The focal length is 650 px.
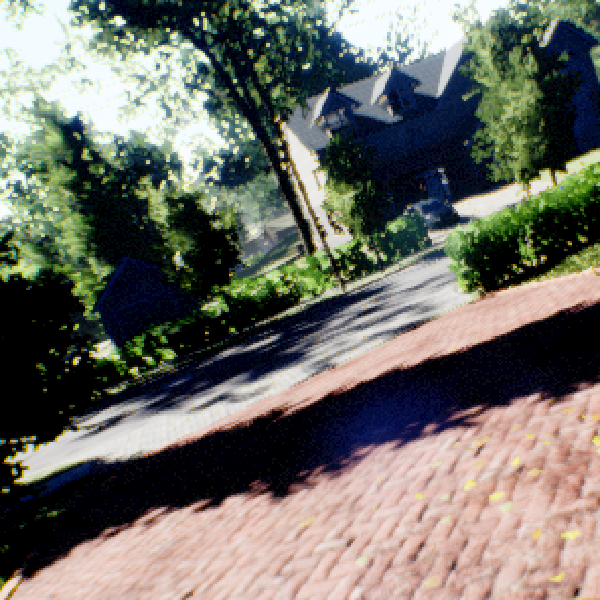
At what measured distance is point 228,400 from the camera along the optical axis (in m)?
16.9

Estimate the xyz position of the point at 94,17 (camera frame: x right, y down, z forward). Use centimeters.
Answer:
(-892, -1268, 3207)

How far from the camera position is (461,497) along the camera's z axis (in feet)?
14.6

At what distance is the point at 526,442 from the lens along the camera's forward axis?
4810 millimetres

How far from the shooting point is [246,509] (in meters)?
6.56

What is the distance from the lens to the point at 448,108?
48.8 m

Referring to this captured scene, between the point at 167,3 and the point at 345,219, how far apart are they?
45.2 ft

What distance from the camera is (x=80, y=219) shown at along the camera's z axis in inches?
2773

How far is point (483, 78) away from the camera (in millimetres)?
20258

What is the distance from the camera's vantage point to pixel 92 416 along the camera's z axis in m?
24.4

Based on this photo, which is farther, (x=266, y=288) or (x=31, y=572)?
(x=266, y=288)

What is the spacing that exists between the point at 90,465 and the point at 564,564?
47.9ft

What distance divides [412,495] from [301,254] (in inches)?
2468

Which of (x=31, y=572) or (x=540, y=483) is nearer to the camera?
(x=540, y=483)

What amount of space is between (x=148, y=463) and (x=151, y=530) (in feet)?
19.8

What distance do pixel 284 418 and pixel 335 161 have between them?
787 inches

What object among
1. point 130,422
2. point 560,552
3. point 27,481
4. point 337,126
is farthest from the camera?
point 337,126

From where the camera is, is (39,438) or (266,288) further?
(266,288)

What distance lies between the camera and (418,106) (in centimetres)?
4874

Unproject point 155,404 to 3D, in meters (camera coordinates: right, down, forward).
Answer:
(-4.36, 3.31, 21.20)

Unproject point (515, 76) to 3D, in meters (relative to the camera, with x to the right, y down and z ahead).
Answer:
(6.31, -6.47, 18.36)

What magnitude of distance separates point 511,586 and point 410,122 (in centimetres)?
4797

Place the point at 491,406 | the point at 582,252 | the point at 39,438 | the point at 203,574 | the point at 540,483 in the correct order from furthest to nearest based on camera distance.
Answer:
1. the point at 582,252
2. the point at 39,438
3. the point at 491,406
4. the point at 203,574
5. the point at 540,483
